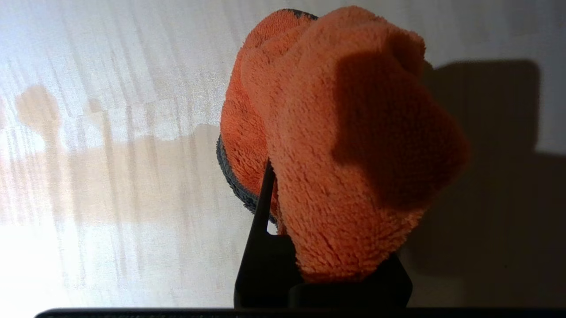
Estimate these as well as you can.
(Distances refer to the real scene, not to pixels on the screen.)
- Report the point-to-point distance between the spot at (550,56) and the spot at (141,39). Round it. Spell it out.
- nine inches
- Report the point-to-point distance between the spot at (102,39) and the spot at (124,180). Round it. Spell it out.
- four inches
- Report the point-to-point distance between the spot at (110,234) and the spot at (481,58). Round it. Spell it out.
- ten inches
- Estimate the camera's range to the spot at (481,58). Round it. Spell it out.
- six inches
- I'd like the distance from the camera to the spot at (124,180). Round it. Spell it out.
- eight inches
